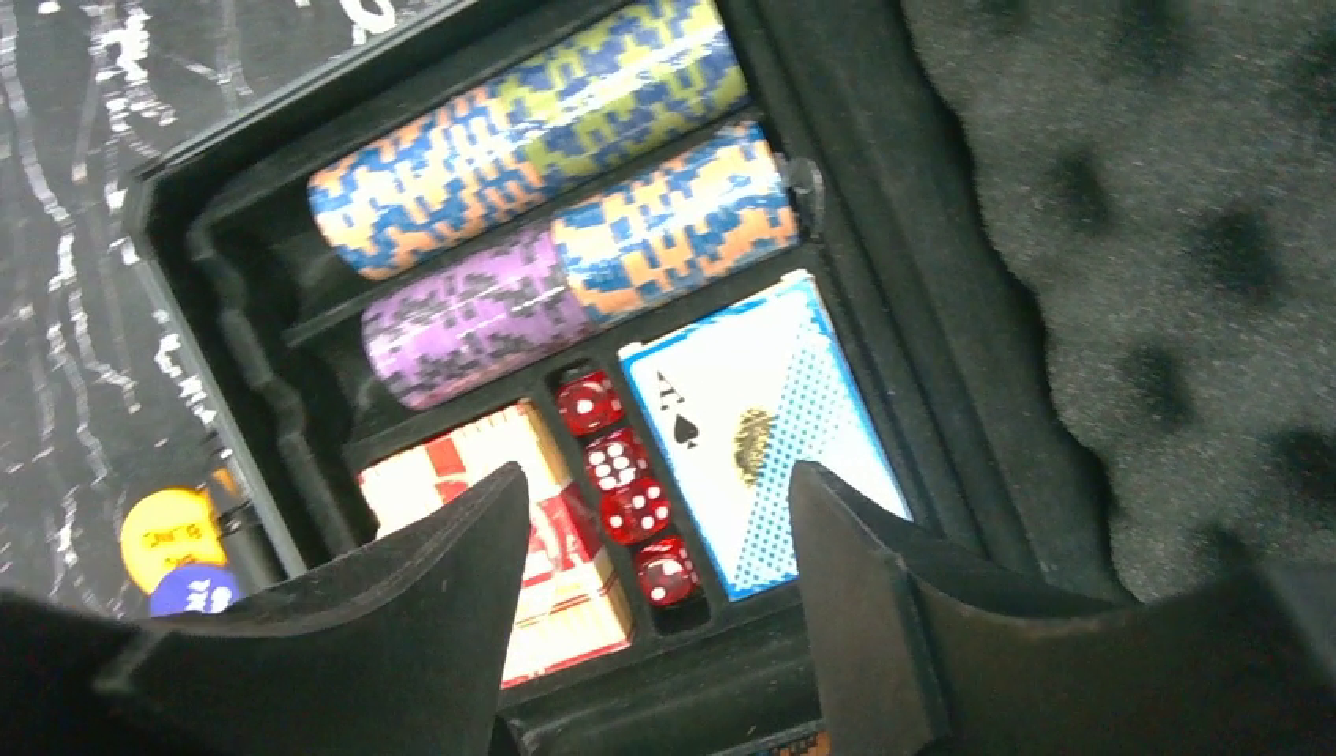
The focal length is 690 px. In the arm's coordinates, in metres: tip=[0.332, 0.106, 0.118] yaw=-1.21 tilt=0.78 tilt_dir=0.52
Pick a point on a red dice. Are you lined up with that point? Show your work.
Red dice: pixel (586, 397)
Spot straight below the gripper: (676, 414)
Offset right in the picture: about -0.031 m
Offset up in the picture: about 0.005 m
Picture right, in the arm's axes = (cos(yaw), sin(yaw)) = (cos(-1.21), sin(-1.21)) = (0.353, -0.936)
Picture up, in the arm's axes = (-sin(yaw), cos(yaw)) = (0.936, 0.353)
Move = offset right * picture right + offset up * picture up = -0.031 * (0.353, -0.936) + 0.005 * (0.936, 0.353) = (-0.006, 0.031) m
Target = tip + move = (0.332, 0.106) + (-0.006, 0.031) = (0.326, 0.137) m
Distance to move = sqrt((-0.006)^2 + 0.031^2) = 0.032 m
Lined up (within 0.02 m)? 0.032 >= 0.02, so no
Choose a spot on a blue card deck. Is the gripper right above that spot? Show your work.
Blue card deck: pixel (744, 389)
Spot straight below the gripper: (676, 414)
Offset right in the picture: about 0.022 m
Offset up in the picture: about 0.009 m
Picture right, in the arm's axes = (cos(yaw), sin(yaw)) = (cos(-1.21), sin(-1.21)) = (0.353, -0.936)
Picture up, in the arm's axes = (-sin(yaw), cos(yaw)) = (0.936, 0.353)
Move = offset right * picture right + offset up * picture up = 0.022 * (0.353, -0.936) + 0.009 * (0.936, 0.353) = (0.016, -0.017) m
Target = tip + move = (0.332, 0.106) + (0.016, -0.017) = (0.348, 0.089) m
Distance to move = sqrt(0.016^2 + (-0.017)^2) = 0.023 m
Lined up (within 0.02 m)? 0.023 >= 0.02, so no
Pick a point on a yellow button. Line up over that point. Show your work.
Yellow button: pixel (169, 534)
Spot straight below the gripper: (676, 414)
Offset right in the picture: about -0.215 m
Offset up in the picture: about -0.057 m
Picture right, in the arm's axes = (cos(yaw), sin(yaw)) = (cos(-1.21), sin(-1.21)) = (0.353, -0.936)
Picture up, in the arm's axes = (-sin(yaw), cos(yaw)) = (0.936, 0.353)
Move = offset right * picture right + offset up * picture up = -0.215 * (0.353, -0.936) + (-0.057) * (0.936, 0.353) = (-0.129, 0.181) m
Target = tip + move = (0.332, 0.106) + (-0.129, 0.181) = (0.203, 0.287) m
Distance to move = sqrt((-0.129)^2 + 0.181^2) = 0.222 m
Lined up before moving (within 0.02 m)? 0.222 >= 0.02, so no
